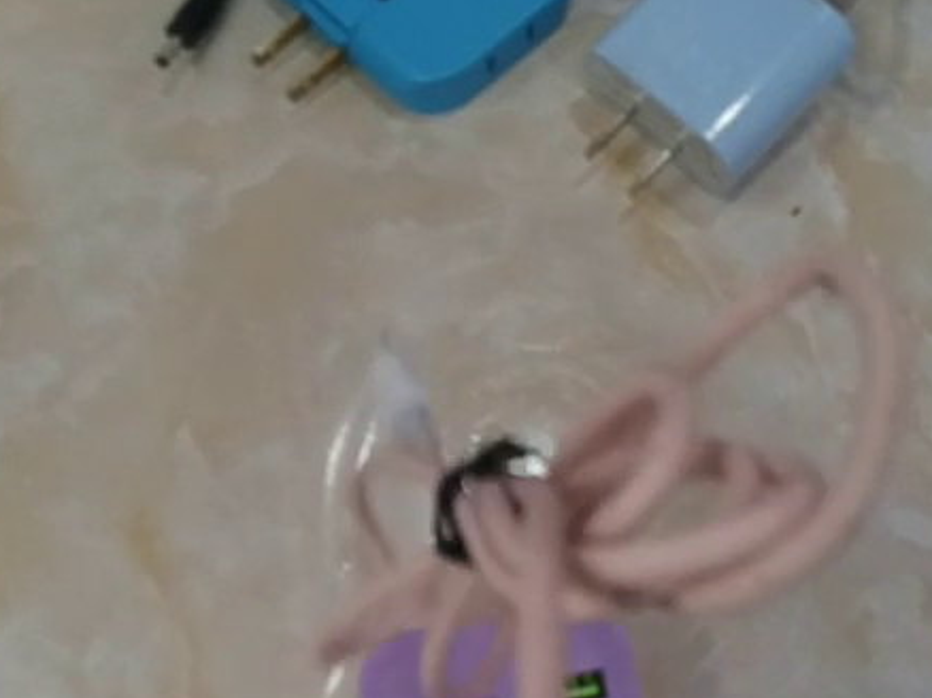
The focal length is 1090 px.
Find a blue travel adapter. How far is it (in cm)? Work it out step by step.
Position in the image: (433, 7)
Edges: (307, 20), (562, 20)
Span in the image = 562 − 307 = 255 px
Physical span ≈ 5.8 cm
Depth = focal length × physical span / span in the image = 1090 × 5.8 / 255 = 24.8 cm
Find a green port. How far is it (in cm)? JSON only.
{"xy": [588, 688], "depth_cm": 18.5}
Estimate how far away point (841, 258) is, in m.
0.24
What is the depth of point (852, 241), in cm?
24.0
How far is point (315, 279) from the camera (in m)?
0.23
